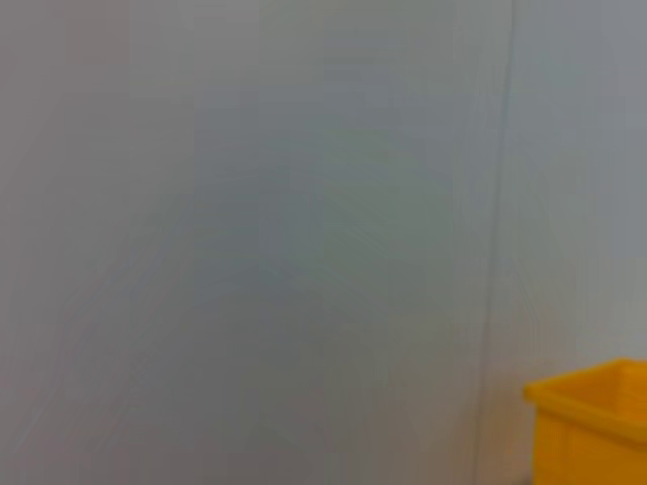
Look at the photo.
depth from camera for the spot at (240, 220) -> Measured from the camera, the spot at (240, 220) is 332 mm away.
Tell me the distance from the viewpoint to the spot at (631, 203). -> As far as I can tell, the spot at (631, 203) is 583 mm from the camera.
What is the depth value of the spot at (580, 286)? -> Seen from the camera, the spot at (580, 286) lies at a depth of 548 mm.
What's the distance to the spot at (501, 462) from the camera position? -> The spot at (501, 462) sits 509 mm from the camera.
